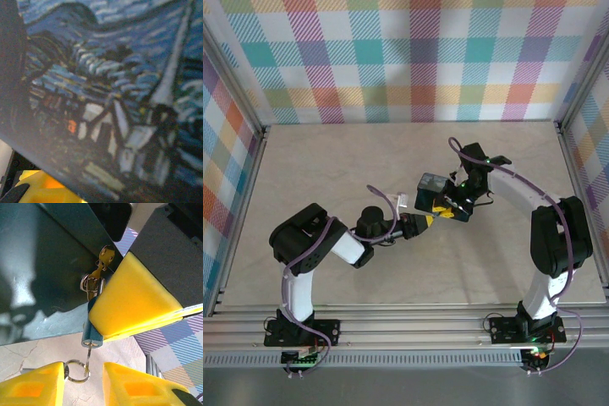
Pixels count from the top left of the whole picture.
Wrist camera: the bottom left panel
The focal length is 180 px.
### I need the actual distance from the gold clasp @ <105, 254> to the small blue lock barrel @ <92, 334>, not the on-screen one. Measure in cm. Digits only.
4.6

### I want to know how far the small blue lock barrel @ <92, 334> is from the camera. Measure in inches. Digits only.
3.5

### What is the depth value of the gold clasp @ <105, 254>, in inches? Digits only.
4.0

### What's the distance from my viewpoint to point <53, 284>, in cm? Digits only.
8.3

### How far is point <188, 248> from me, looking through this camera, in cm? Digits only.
8.7

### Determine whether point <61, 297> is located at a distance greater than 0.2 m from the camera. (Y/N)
N

